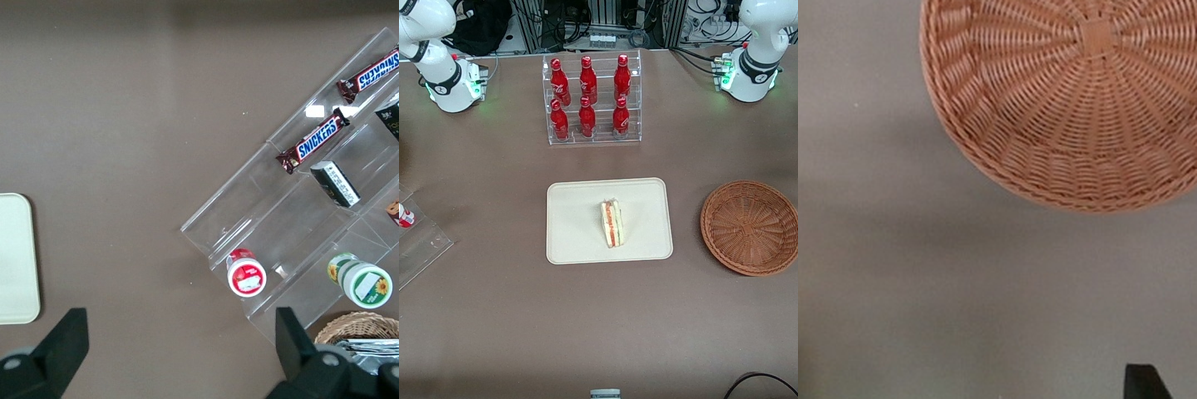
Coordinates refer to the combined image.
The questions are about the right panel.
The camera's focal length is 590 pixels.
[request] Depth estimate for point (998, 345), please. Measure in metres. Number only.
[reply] 0.644
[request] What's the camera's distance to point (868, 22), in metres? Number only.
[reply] 0.531
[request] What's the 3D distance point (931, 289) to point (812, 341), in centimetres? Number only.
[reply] 15.7
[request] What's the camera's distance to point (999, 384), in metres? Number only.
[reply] 0.663
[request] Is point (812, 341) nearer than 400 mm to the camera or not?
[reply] no
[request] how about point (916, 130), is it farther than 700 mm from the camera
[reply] no
